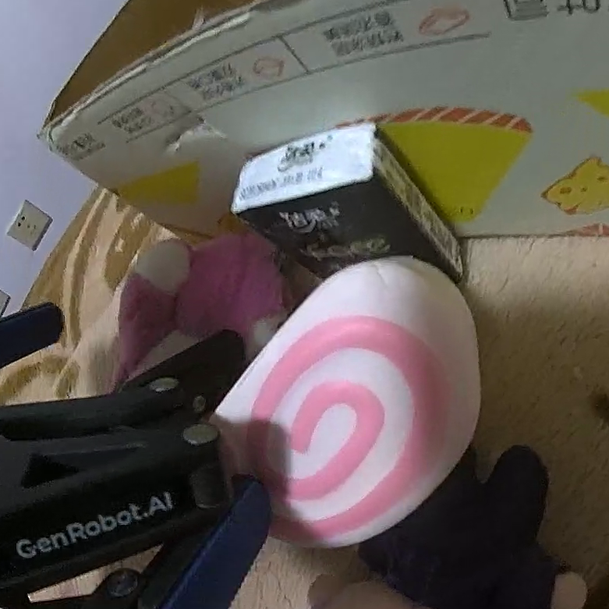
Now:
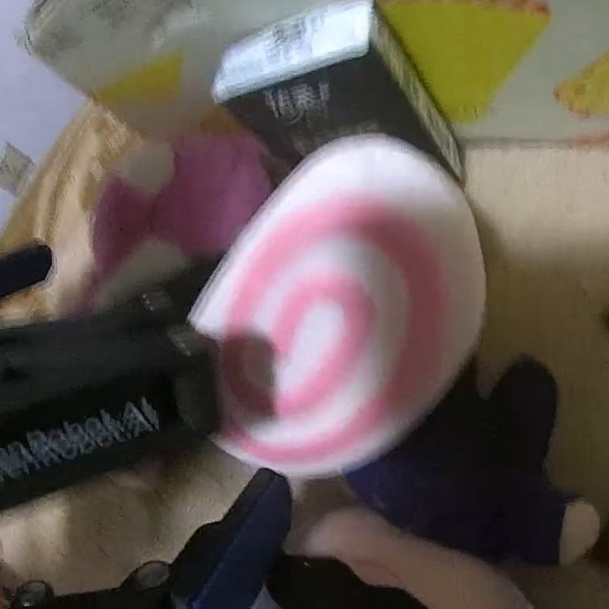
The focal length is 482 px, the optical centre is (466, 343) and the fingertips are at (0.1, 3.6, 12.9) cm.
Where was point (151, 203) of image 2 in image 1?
[173, 302]
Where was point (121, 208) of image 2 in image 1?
[144, 307]
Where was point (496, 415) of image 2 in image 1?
[493, 497]
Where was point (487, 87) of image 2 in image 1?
[481, 193]
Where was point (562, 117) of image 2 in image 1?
[552, 214]
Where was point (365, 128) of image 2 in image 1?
[373, 242]
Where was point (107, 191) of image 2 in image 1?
[130, 289]
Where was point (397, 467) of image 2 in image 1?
[407, 544]
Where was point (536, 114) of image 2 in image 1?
[527, 213]
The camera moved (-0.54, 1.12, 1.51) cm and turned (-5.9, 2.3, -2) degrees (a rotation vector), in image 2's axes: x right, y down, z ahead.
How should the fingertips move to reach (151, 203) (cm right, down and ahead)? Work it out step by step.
In image 1: (173, 302)
Lens distortion: too large to triangulate
Estimated depth ≈ 11.6 cm
Right of the camera ≈ -9.3 cm
Down from the camera ≈ -4.1 cm
From the fingertips = (right, down, depth) − fingertips = (-9.3, -4.1, 11.6) − (0.1, 3.6, 12.9) = (-9.4, -7.7, -1.3) cm
Would the fingertips close on that exact spot? no
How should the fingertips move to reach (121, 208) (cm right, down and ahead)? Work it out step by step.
In image 1: (144, 307)
Lens distortion: too large to triangulate
Estimated depth ≈ 11.3 cm
Right of the camera ≈ -10.4 cm
Down from the camera ≈ -4.0 cm
From the fingertips = (right, down, depth) − fingertips = (-10.4, -4.0, 11.3) − (0.1, 3.6, 12.9) = (-10.5, -7.6, -1.6) cm
Would the fingertips close on that exact spot? no
